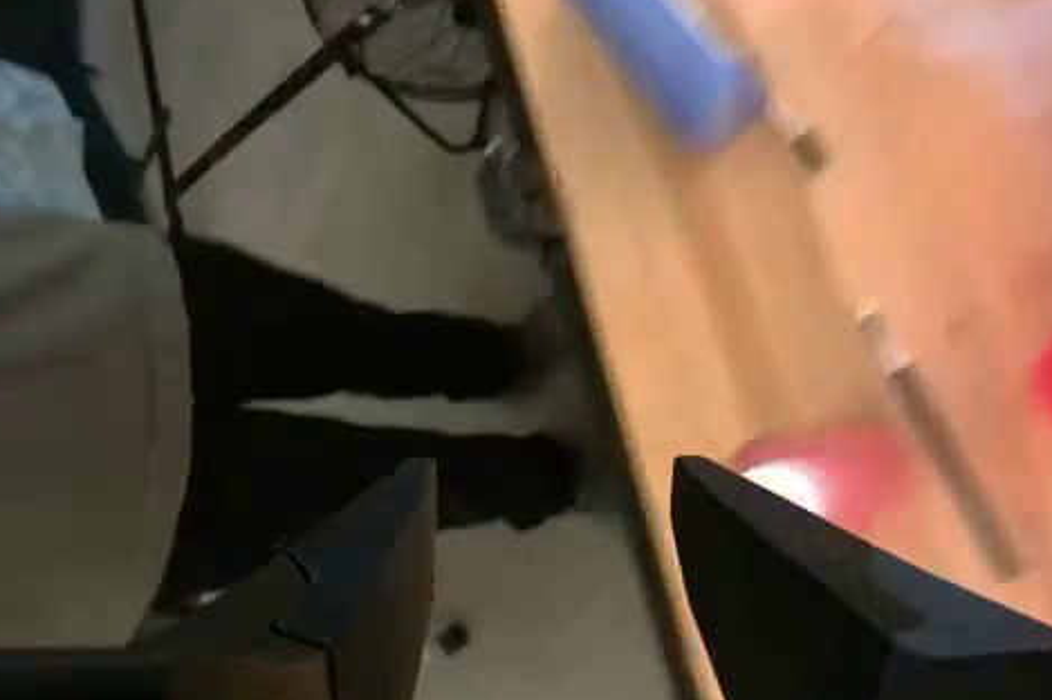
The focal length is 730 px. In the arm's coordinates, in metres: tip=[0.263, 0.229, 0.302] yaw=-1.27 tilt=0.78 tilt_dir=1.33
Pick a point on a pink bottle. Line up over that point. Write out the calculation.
Pink bottle: at (806, 479)
Going straight down, the gripper lands at: (943, 416)
Gap right in the image ≈ -0.019 m
Gap up in the image ≈ -0.016 m
Image right, in the arm's axes = (cos(yaw), sin(yaw)) = (cos(-1.27), sin(-1.27)) = (0.296, -0.955)
Image up, in the arm's axes = (-sin(yaw), cos(yaw)) = (0.955, 0.296)
Move = gap right * image right + gap up * image up = -0.019 * (0.296, -0.955) + (-0.016) * (0.955, 0.296) = (-0.021, 0.013) m
Goal = tip + move = (0.263, 0.229) + (-0.021, 0.013) = (0.242, 0.242) m
Distance to move = sqrt((-0.021)^2 + 0.013^2) = 0.025 m
Lined up to begin with (within 0.02 m)? 0.025 >= 0.02, so no
